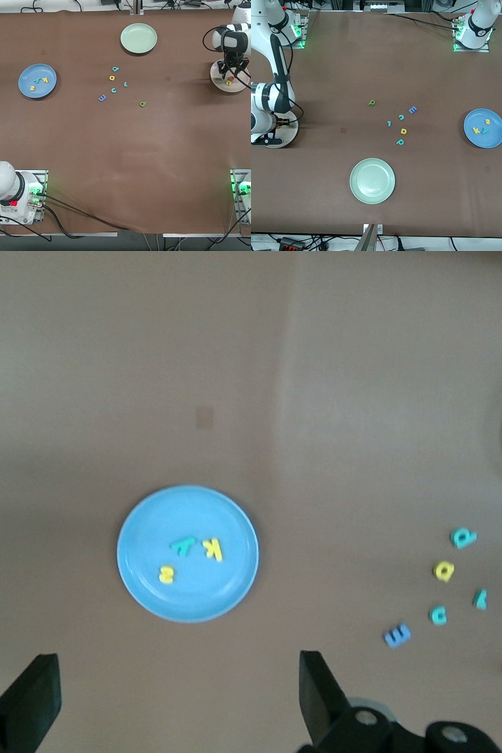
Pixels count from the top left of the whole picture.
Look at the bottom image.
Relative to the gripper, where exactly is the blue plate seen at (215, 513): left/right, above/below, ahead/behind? To touch the blue plate seen at (215, 513), the robot must shift its gripper 0.8 inches right, 0.7 inches up and 16.2 inches forward.
